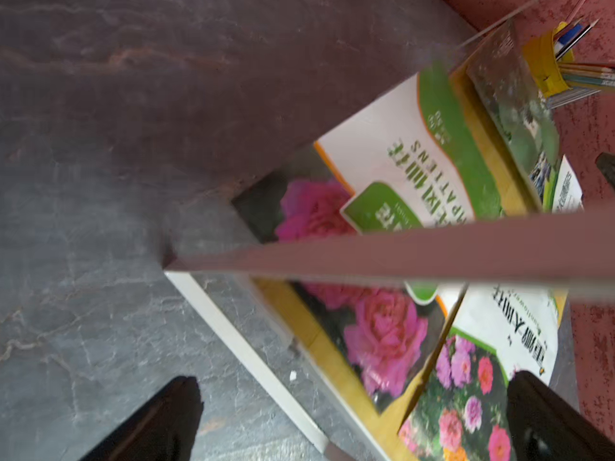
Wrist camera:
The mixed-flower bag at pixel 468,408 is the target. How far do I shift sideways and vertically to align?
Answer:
5.8 centimeters right, then 6.7 centimeters down
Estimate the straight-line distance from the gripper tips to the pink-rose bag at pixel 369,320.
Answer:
3.7 centimeters
